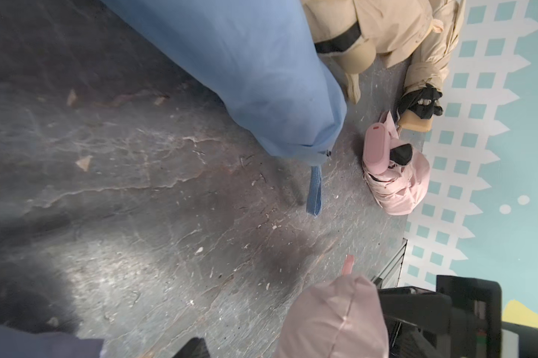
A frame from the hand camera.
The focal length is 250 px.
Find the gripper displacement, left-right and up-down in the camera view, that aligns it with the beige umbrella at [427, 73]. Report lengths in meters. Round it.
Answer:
Right: 0.18 m, then up: 0.09 m.
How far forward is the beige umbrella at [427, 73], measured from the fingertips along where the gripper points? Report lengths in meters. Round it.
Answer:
0.35 m.
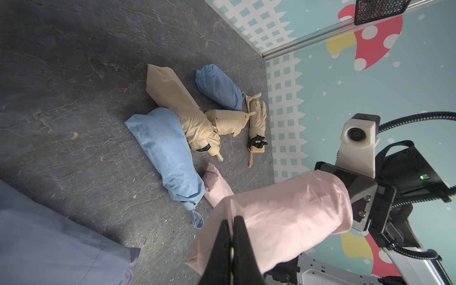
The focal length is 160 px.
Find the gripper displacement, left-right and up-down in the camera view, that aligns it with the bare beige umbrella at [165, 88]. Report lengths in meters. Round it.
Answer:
Left: 0.10 m, then up: 0.04 m.
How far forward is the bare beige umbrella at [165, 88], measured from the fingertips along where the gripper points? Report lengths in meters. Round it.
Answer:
0.20 m.
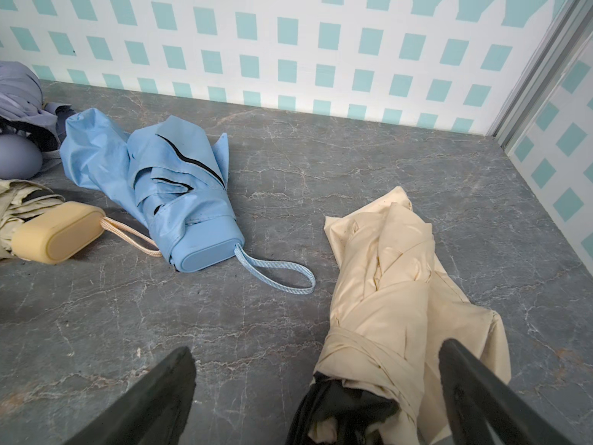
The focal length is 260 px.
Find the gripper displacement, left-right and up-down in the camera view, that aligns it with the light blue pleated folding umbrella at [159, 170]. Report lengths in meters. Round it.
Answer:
Left: 0.13 m, then up: 0.03 m.
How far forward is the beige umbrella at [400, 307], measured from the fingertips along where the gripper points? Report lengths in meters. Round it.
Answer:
0.05 m.
